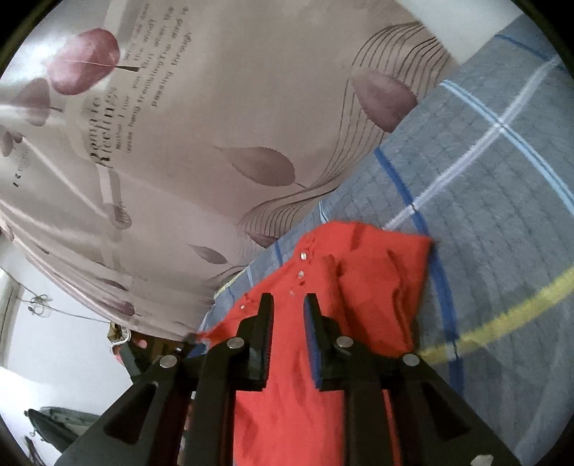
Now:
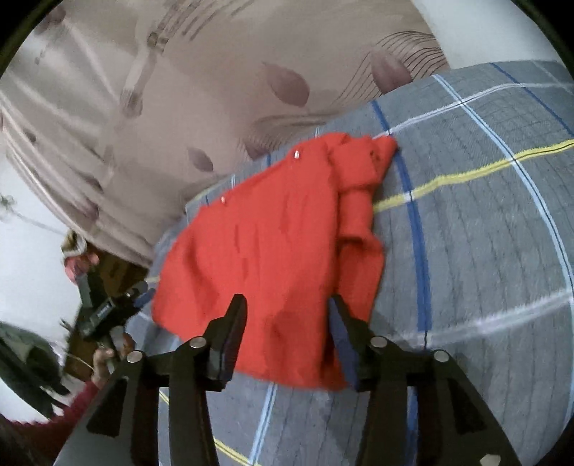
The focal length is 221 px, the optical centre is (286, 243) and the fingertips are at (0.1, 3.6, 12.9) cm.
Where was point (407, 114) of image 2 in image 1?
[430, 169]
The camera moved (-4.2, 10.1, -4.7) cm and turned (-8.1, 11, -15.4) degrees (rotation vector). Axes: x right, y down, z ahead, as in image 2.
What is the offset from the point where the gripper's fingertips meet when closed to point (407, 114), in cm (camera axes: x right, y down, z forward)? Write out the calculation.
In image 1: (430, 169)
Lens distortion: too large to triangulate
Depth ~ 19.8 cm
Right of the camera ~ 14.1 cm
Down from the camera ~ -15.0 cm
From the fingertips = (right, down, depth) - fingertips = (14.1, -15.0, 19.8) - (0.1, 3.6, 12.9) = (14.0, -18.6, 6.9) cm
Between the fingers? no
